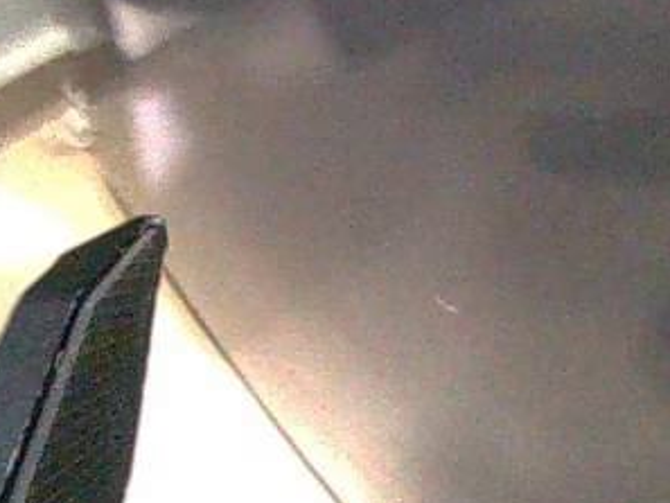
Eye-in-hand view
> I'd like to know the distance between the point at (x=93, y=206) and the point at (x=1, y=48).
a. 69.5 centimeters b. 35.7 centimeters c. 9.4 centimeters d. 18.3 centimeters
d. 18.3 centimeters
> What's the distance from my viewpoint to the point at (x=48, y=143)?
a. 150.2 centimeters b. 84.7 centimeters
b. 84.7 centimeters
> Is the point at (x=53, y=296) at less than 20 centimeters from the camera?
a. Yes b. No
a. Yes
